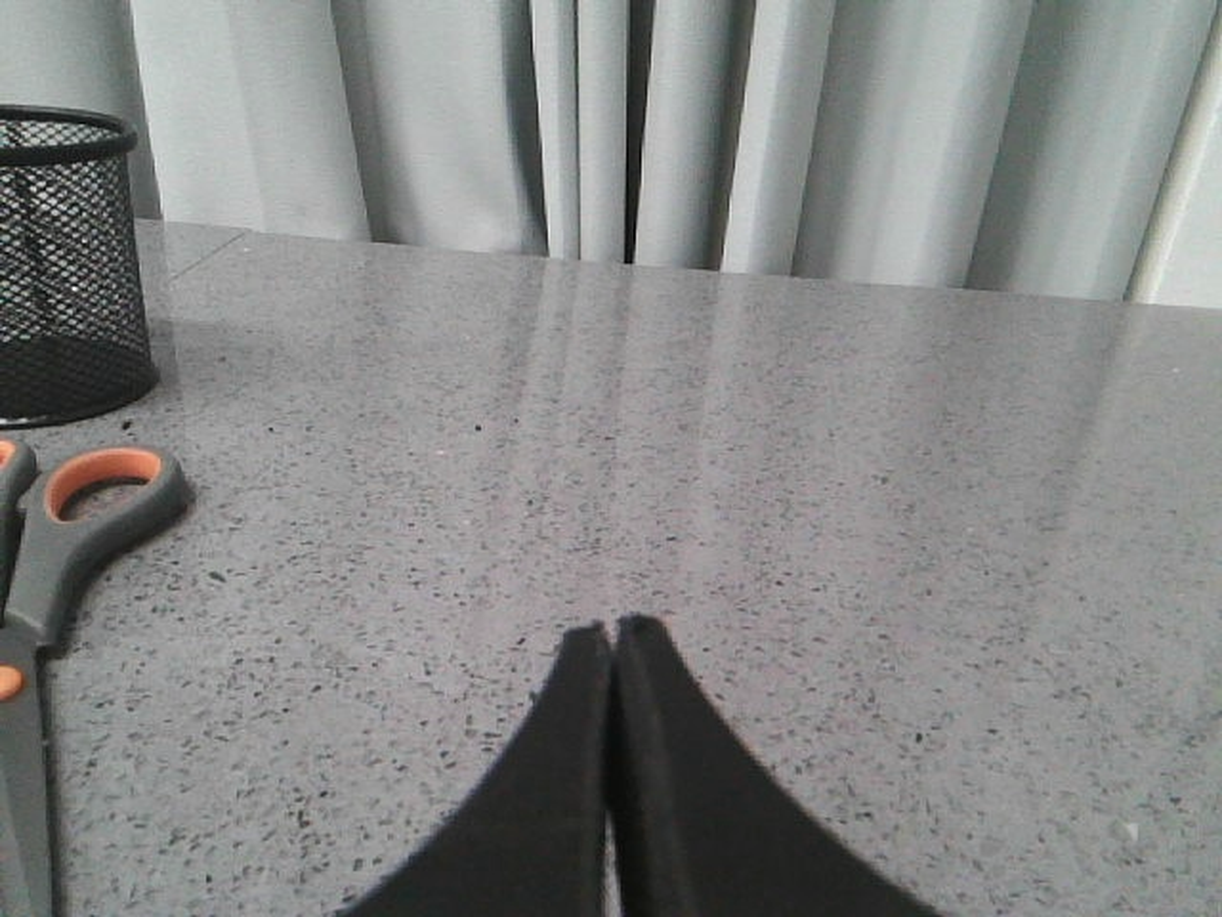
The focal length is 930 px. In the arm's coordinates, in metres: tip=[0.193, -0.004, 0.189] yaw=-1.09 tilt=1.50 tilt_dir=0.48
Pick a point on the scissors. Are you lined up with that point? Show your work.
Scissors: pixel (52, 553)
Spot straight below the gripper: below the picture
Offset right in the picture ≈ -0.147 m
Offset up in the picture ≈ 0.124 m
Picture right, in the arm's axes = (cos(yaw), sin(yaw)) = (cos(-1.09), sin(-1.09)) = (0.462, -0.887)
Picture up, in the arm's axes = (-sin(yaw), cos(yaw)) = (0.887, 0.462)
Move = offset right · picture right + offset up · picture up = -0.147 · (0.462, -0.887) + 0.124 · (0.887, 0.462) = (0.042, 0.188) m
Goal = tip + move = (0.193, -0.004) + (0.042, 0.188) = (0.235, 0.184) m
Length of the move = √(0.042² + 0.188²) = 0.193 m
Lined up (within 0.02 m)? 0.193 ≥ 0.02, so no
